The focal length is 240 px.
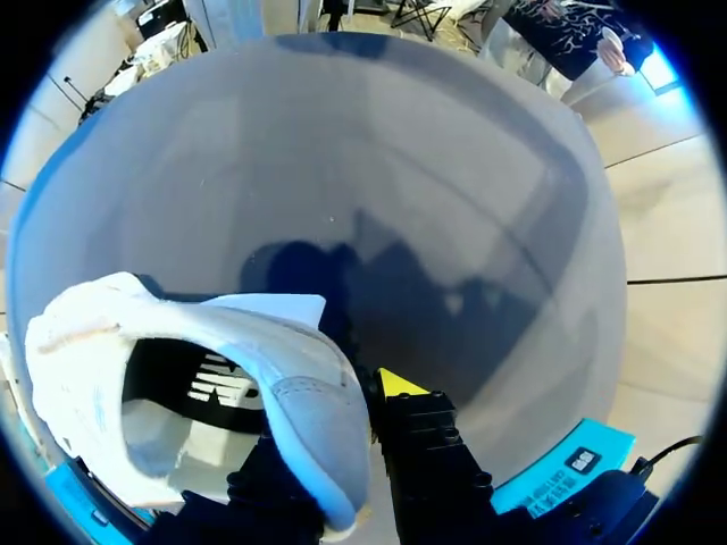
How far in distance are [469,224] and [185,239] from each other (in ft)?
0.792

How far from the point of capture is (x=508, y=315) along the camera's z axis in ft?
0.656

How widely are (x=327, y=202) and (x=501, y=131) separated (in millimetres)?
235

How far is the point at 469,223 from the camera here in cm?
19.6

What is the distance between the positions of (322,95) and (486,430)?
1.236ft

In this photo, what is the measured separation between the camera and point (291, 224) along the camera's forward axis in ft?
0.553

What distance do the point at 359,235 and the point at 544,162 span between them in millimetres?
288

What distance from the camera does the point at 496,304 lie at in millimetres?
198

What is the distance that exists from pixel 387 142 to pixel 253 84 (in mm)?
154

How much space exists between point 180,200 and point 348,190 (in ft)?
0.473

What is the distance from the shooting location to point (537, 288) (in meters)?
0.210

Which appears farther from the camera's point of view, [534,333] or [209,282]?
[534,333]

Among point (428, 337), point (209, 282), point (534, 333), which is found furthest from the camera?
point (534, 333)

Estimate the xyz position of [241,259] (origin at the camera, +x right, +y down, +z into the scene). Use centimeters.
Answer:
(-8.8, -1.4, 16.1)

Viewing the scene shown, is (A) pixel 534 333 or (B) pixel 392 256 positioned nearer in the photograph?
(B) pixel 392 256

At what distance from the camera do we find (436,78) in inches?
8.00

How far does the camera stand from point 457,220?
19.4 cm

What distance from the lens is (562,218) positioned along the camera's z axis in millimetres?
229

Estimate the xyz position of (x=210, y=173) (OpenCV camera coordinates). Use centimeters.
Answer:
(-12.5, -8.7, 15.7)

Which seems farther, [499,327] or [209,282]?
[499,327]

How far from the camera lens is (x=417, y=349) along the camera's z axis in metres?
0.181

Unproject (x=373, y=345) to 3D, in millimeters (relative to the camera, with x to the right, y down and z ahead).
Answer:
(9, 51, 175)

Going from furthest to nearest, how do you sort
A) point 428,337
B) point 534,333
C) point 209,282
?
1. point 534,333
2. point 428,337
3. point 209,282
